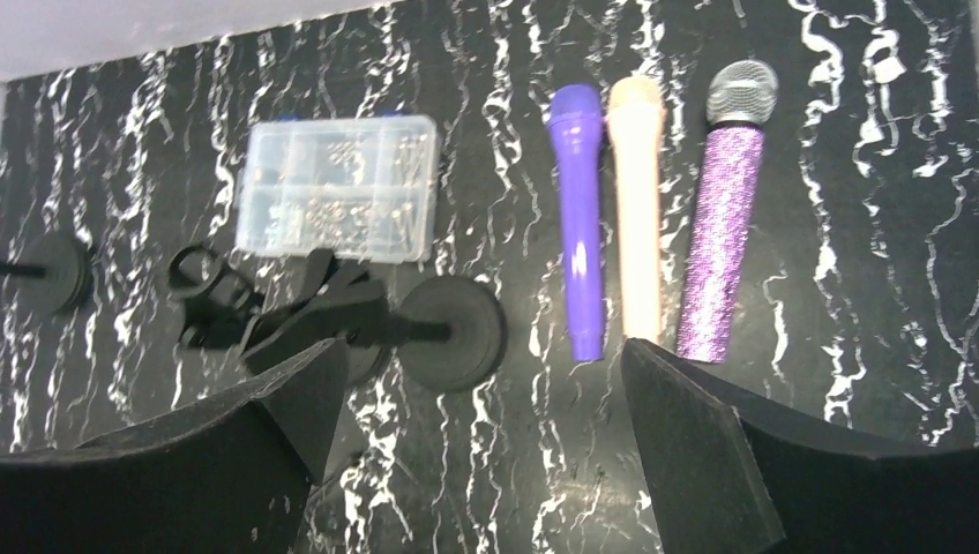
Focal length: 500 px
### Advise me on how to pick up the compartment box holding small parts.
Keep it level and the lid shut so nothing spills.

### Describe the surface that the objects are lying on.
Black marble-patterned surface with white veins

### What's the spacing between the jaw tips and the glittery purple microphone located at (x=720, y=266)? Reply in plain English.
Right now, the glittery purple microphone located at (x=720, y=266) is 11.5 inches from the gripper tips.

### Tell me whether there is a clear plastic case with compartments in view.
Yes, there is.

